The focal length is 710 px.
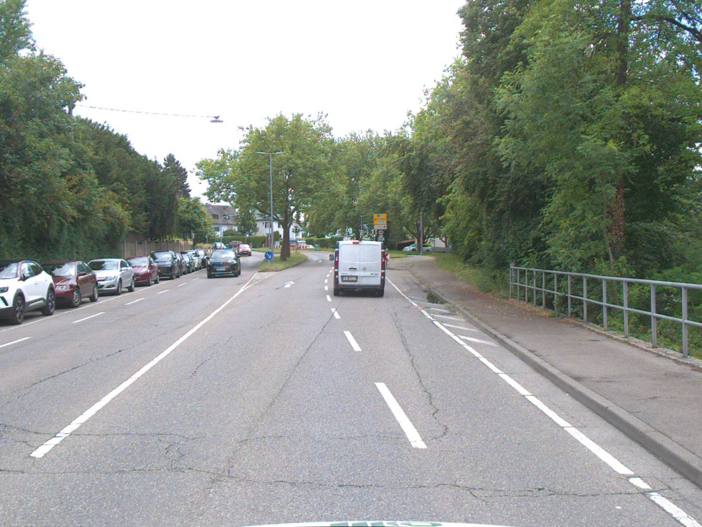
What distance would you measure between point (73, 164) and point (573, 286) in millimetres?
19713

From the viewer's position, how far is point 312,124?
6681 centimetres

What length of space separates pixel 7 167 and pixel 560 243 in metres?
16.0

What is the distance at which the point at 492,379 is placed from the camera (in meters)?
9.09

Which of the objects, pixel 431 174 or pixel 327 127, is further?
pixel 327 127

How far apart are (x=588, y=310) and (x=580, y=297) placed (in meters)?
1.05

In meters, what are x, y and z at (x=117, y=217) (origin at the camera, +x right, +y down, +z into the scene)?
(-12.92, -2.42, 39.15)

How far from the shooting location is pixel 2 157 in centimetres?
2172

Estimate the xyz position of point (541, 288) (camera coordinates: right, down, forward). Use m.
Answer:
(5.16, 0.64, 19.25)

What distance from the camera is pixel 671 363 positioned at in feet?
31.1

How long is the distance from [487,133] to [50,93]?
17325 millimetres

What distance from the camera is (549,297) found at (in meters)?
20.2

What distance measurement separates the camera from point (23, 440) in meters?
5.91

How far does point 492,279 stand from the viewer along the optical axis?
1061 inches

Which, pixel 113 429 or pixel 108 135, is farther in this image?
pixel 108 135

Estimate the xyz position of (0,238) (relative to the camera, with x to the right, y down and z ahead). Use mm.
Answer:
(-12372, -836, 24964)

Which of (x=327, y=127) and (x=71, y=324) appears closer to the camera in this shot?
(x=71, y=324)

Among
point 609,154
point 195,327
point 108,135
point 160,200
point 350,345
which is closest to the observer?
point 350,345

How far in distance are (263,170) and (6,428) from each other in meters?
54.9

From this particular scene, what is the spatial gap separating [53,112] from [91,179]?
15.1 ft

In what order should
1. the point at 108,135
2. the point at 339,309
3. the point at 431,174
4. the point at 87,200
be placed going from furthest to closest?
1. the point at 108,135
2. the point at 431,174
3. the point at 87,200
4. the point at 339,309

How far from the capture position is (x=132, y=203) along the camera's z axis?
43704 mm

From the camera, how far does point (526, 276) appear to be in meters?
22.3
